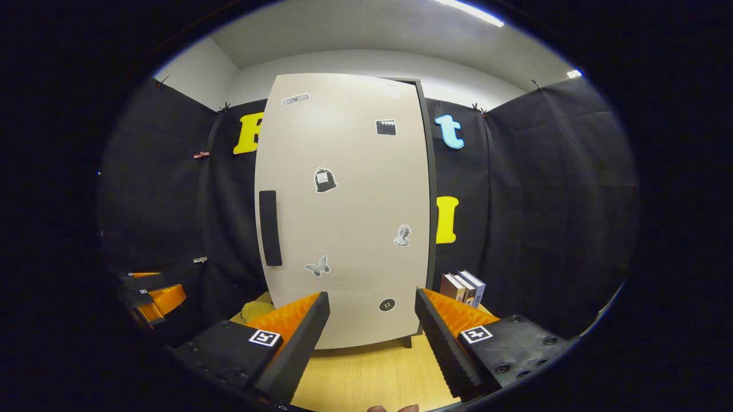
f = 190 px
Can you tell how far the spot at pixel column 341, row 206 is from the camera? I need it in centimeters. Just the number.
32.4

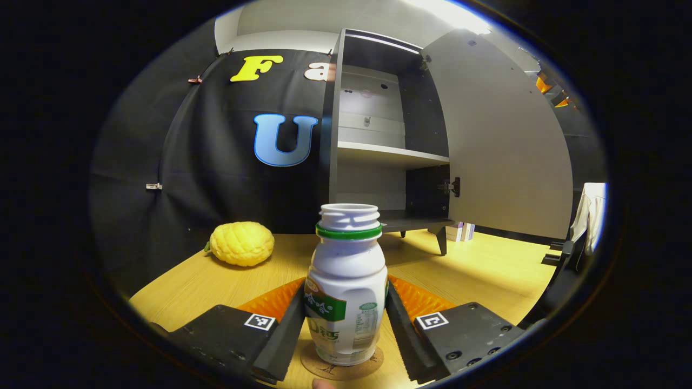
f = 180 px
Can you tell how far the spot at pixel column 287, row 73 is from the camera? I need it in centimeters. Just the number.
73.9

